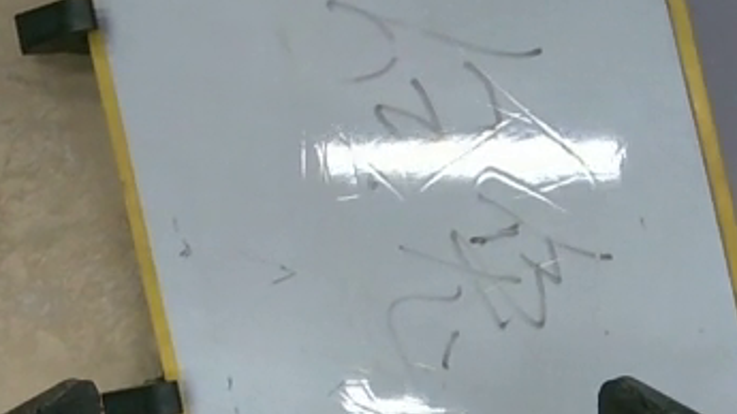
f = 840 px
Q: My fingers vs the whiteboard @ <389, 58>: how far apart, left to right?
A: 1.4 cm right
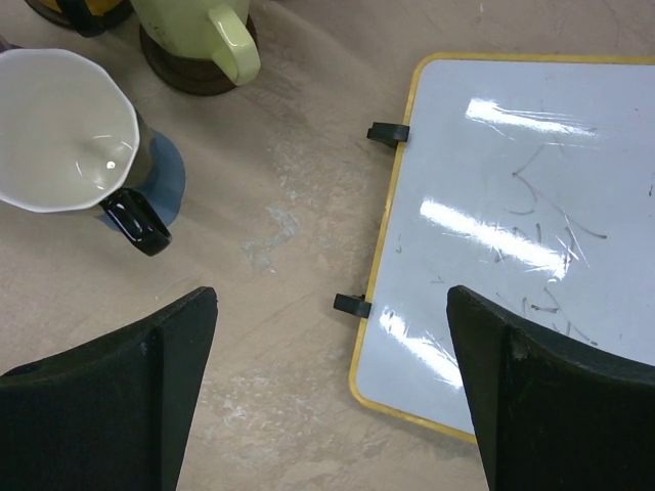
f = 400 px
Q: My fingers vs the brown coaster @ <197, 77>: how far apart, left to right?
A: 10.8 cm left
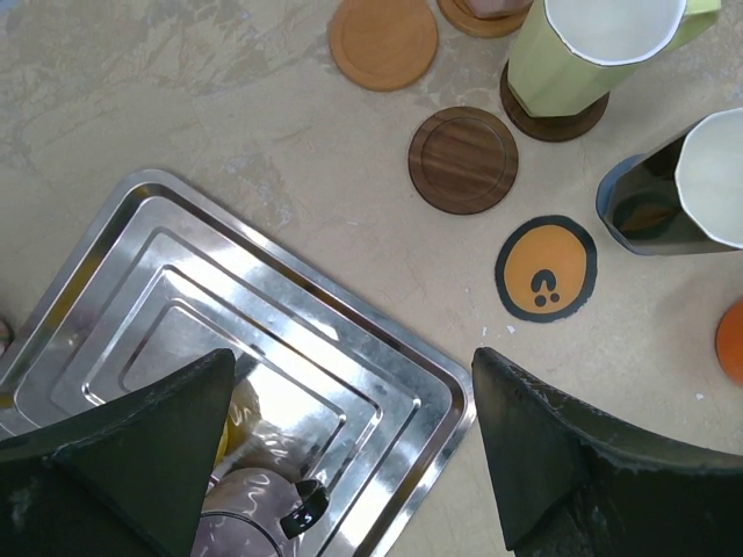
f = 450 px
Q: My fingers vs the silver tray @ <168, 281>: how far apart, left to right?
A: 16.5 cm left
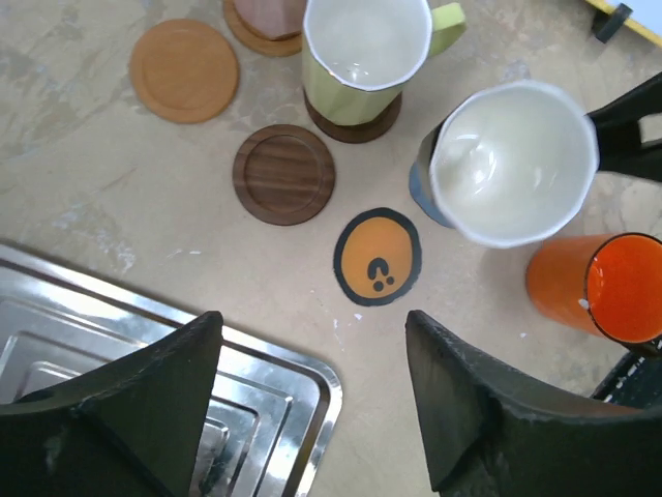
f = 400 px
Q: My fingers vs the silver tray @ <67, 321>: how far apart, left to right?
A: 22.2 cm left
